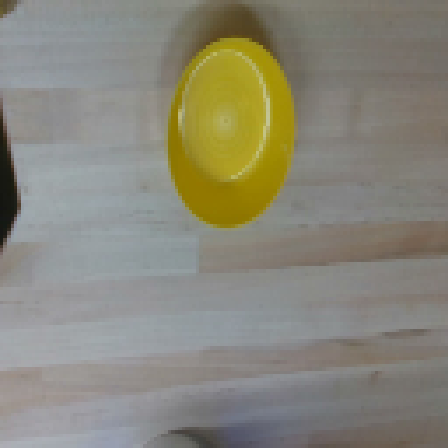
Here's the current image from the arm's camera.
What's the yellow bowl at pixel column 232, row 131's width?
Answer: About 11.1 centimeters
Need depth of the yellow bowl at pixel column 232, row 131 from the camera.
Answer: About 41.0 centimeters
